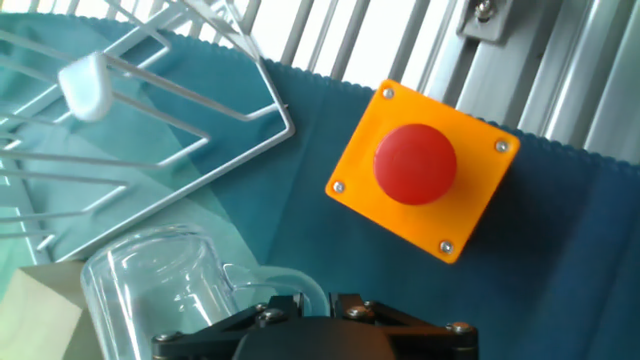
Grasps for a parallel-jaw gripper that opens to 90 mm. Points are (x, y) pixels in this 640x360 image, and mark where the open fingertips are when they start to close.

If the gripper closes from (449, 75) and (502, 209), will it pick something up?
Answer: No

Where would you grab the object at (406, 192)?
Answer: [[365, 199], [469, 134]]

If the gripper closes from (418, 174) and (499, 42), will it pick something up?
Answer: No

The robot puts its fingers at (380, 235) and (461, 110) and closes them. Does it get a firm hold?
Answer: Yes

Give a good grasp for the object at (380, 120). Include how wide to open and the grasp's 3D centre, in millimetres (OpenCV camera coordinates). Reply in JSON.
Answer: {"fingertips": [[381, 237], [456, 106]], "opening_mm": 88, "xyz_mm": [56, -2, 265]}

